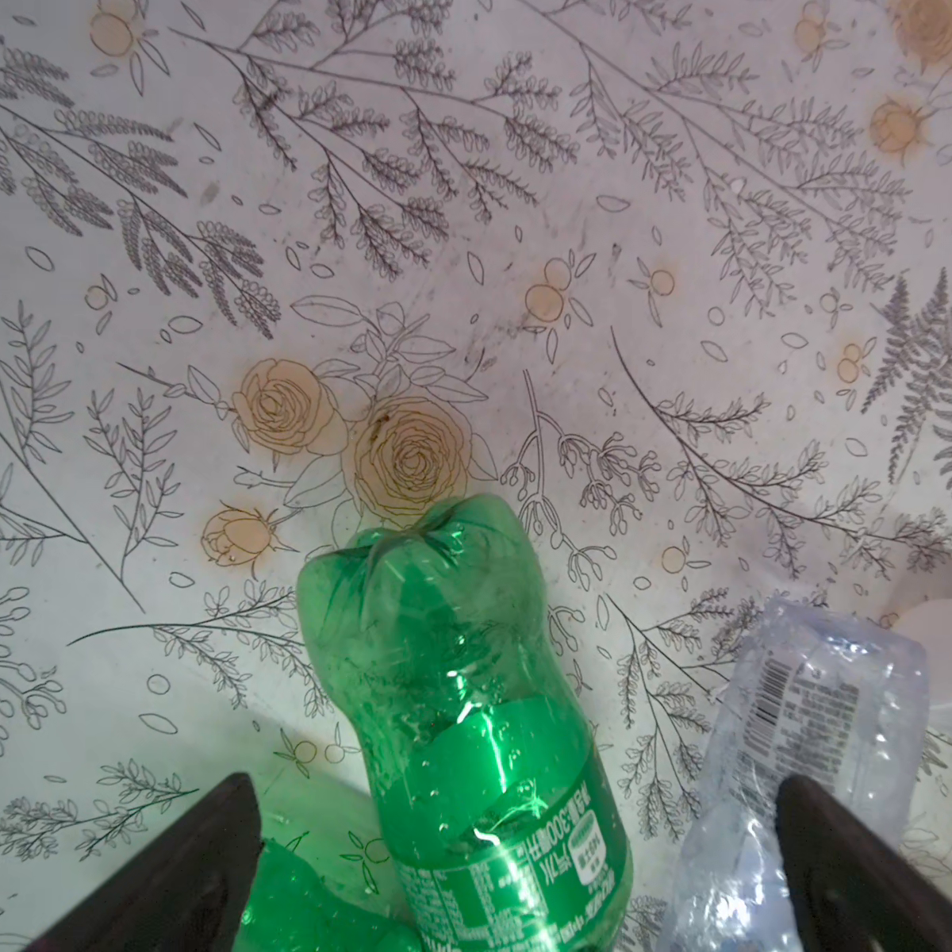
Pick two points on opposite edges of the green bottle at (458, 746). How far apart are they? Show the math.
Physical size ≈ 5.4 cm
Edges: (369, 776), (578, 708)
Size in the image = √((578 − 369)² + (776 − 708)²) = 220 px
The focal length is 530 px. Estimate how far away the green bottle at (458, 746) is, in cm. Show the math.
Depth = focal length × physical size ÷ size in the image = 530 × 5.4 ÷ 220 = 13.0 cm
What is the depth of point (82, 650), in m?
0.156
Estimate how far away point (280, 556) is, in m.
0.165
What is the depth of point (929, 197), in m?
0.198
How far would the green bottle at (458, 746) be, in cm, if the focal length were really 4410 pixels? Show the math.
Depth = focal length × physical size ÷ size in the image = 4410 × 5.4 ÷ 220 = 108.2 cm
